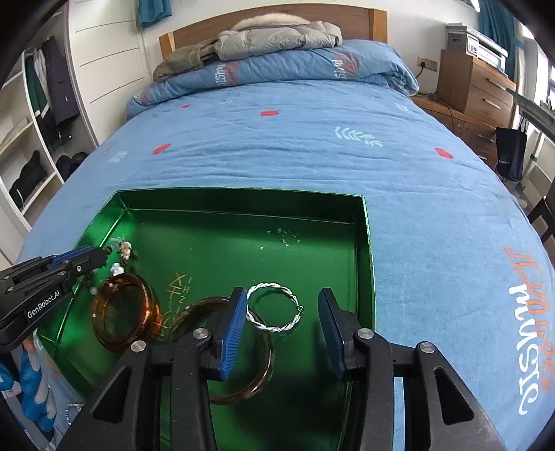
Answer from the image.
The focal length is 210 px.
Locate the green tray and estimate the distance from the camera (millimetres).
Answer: column 368, row 250, 139 mm
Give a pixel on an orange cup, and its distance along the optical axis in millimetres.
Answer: Not visible
